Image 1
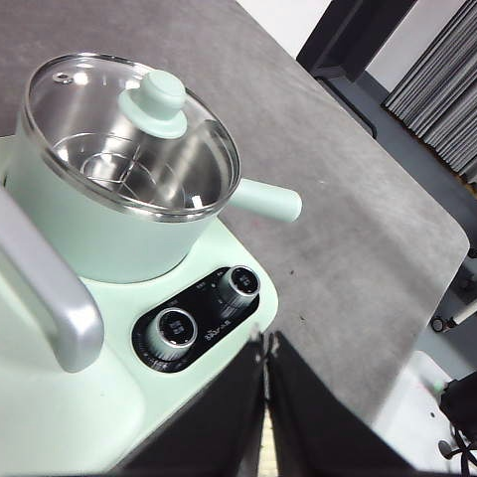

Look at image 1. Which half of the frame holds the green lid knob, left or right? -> Left.
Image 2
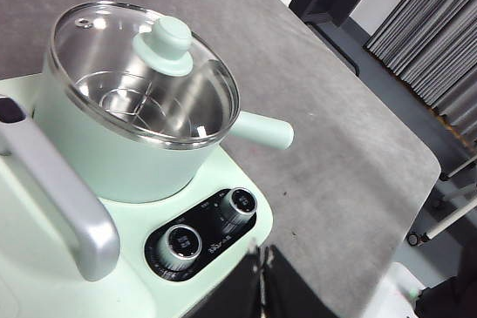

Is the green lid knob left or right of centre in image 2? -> Left.
